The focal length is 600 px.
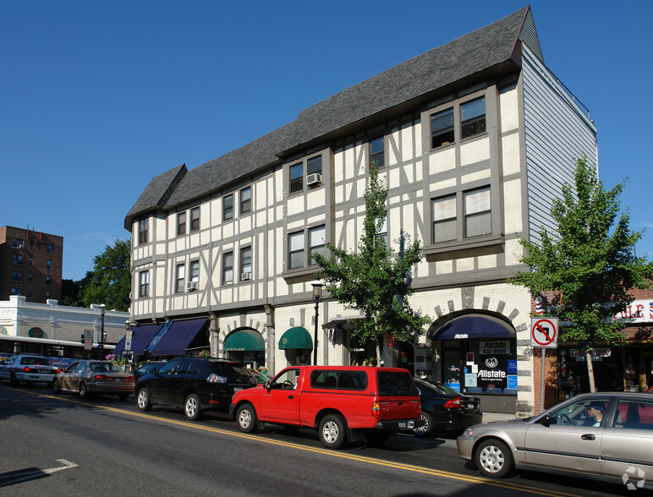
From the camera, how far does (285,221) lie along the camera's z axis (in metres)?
26.3

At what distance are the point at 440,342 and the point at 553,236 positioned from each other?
17.9ft

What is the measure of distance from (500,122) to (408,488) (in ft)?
45.5

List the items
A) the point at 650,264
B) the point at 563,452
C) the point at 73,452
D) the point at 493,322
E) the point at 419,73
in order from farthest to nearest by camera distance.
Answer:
the point at 419,73, the point at 493,322, the point at 650,264, the point at 73,452, the point at 563,452

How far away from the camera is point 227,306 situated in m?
29.2

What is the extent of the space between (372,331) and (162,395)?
6.76 metres

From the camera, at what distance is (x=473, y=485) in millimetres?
8641

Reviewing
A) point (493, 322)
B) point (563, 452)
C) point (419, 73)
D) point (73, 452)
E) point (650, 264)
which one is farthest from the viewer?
point (419, 73)

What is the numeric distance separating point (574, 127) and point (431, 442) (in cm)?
1513

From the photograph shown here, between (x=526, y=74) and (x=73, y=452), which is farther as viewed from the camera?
(x=526, y=74)

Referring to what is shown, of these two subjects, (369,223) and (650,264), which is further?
(369,223)

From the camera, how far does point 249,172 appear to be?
28656 mm

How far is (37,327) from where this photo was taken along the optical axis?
210 ft

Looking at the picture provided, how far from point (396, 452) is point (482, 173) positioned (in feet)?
34.1

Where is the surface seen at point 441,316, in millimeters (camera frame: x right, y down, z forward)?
(3802, 2259, 19781)

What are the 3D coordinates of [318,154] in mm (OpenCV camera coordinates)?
(-336, -3942, 24922)

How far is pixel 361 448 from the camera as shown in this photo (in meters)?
12.1

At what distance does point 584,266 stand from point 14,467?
12.4m

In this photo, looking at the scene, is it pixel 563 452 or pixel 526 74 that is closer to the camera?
pixel 563 452

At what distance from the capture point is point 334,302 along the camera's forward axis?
2373cm

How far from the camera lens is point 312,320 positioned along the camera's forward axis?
967 inches

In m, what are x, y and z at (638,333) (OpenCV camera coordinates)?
(8.27, 2.26, 15.83)

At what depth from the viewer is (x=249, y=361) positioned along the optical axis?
28.9 metres
